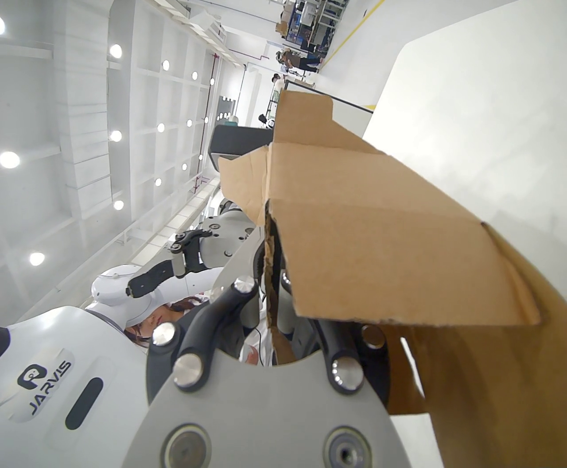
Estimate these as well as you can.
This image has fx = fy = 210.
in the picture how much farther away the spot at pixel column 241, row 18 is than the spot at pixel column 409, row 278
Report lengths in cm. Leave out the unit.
422.9
